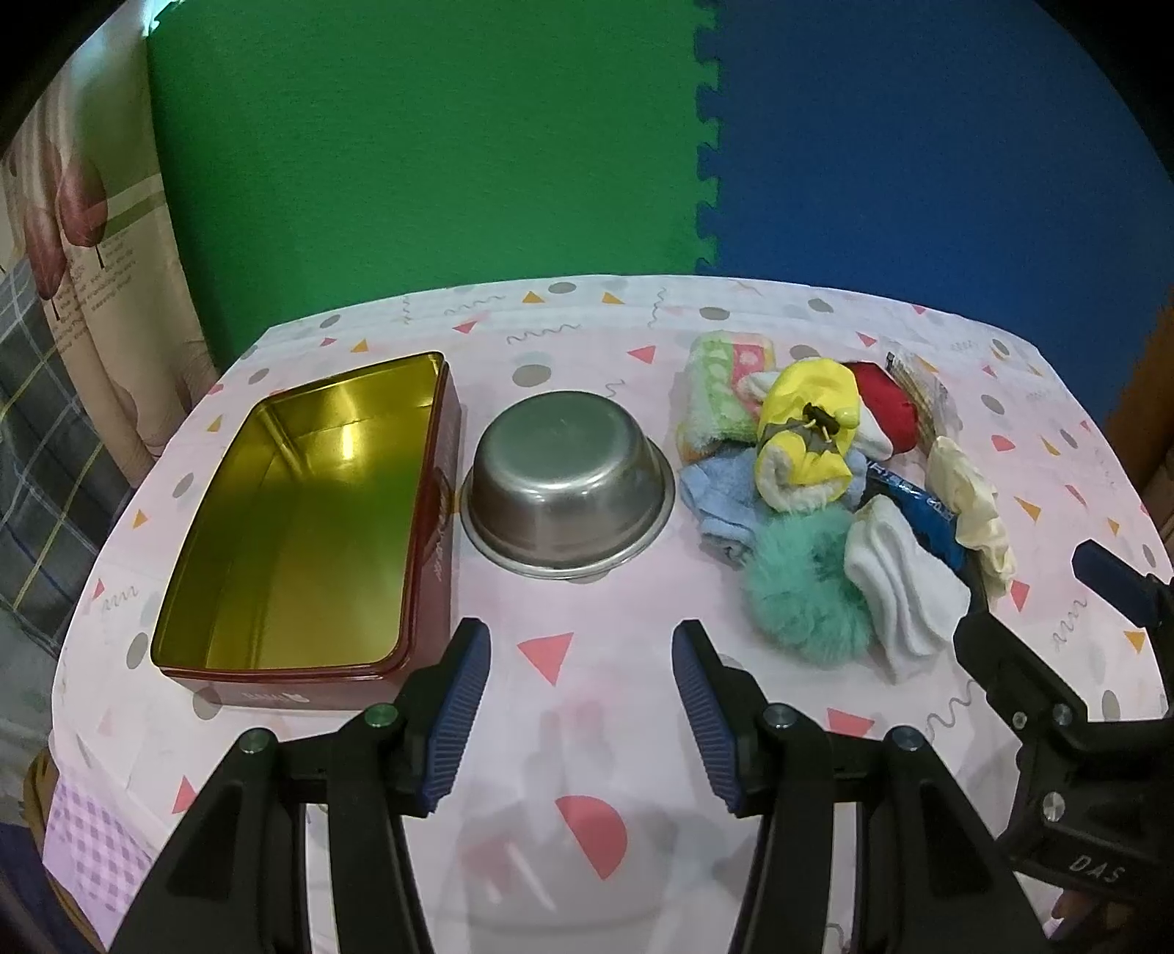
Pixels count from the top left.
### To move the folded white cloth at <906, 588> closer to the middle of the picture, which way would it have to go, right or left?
Left

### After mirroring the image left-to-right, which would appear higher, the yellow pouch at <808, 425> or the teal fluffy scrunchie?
The yellow pouch

